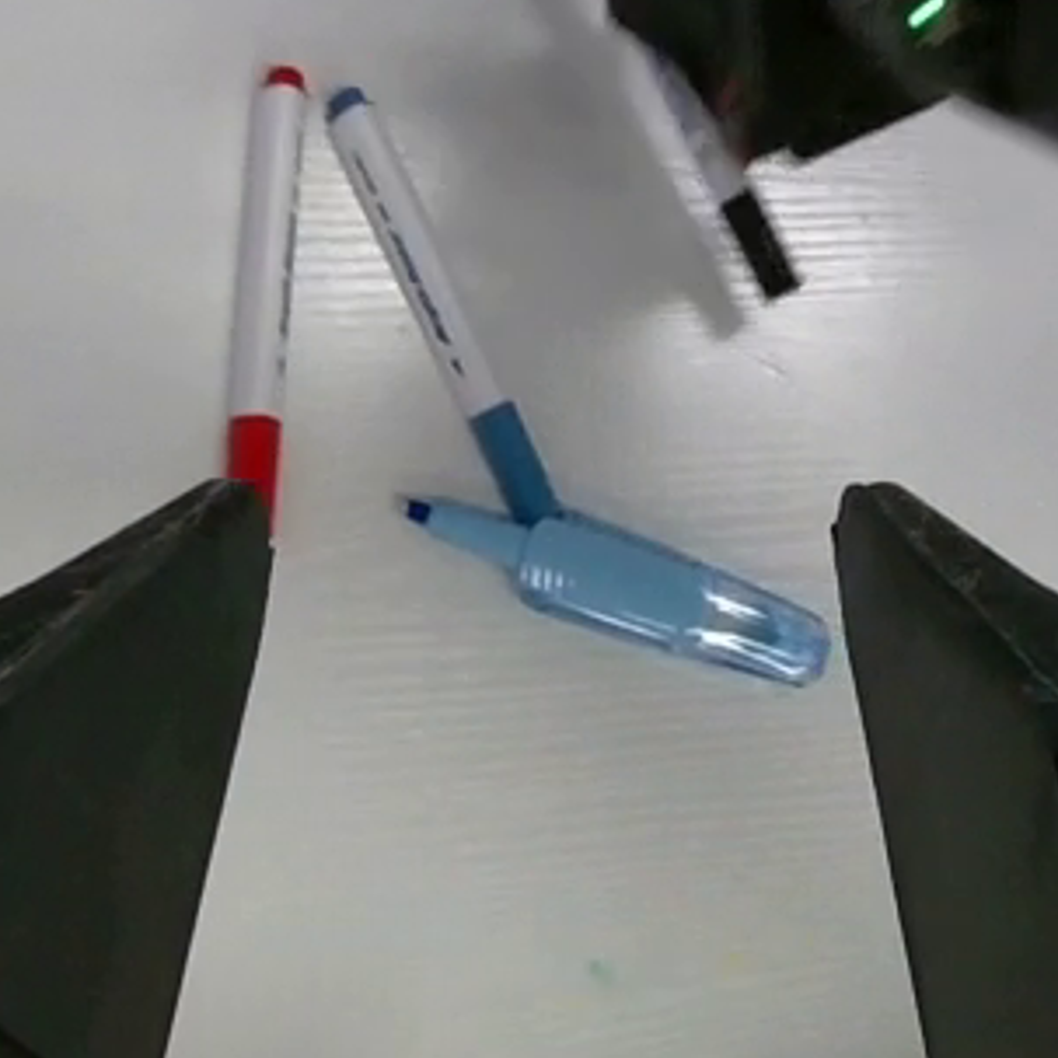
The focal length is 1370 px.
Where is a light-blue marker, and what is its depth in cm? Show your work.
Position in the image: (577, 567)
Endpoints: (600, 627), (631, 534)
Apparent size = √((631 - 600)² + (627 - 534)²) = 98 px
Actual size ≈ 2.5 cm
Depth = focal length × actual size / apparent size = 1370 × 2.5 / 98 = 34.9 cm
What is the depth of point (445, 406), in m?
0.356
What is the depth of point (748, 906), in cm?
35.1
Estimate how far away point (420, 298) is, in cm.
35.8
